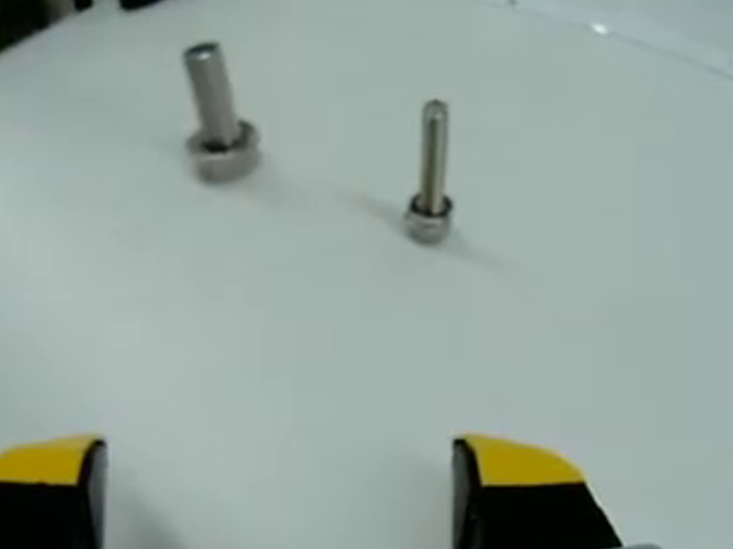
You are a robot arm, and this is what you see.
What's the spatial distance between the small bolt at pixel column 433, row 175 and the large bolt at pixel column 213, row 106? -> Approximately 11.0 centimetres.
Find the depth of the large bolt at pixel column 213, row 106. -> 22.1 centimetres, roughly.
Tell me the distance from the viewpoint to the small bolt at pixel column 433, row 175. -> I'd say 18.9 centimetres.
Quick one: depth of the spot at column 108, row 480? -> It's roughly 13.7 centimetres from the lens.
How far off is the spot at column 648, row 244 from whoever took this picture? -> The depth is 20.3 centimetres.
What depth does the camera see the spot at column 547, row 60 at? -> It's about 32.8 centimetres away.
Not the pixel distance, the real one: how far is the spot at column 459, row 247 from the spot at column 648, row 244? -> Somewhere around 8.9 centimetres.
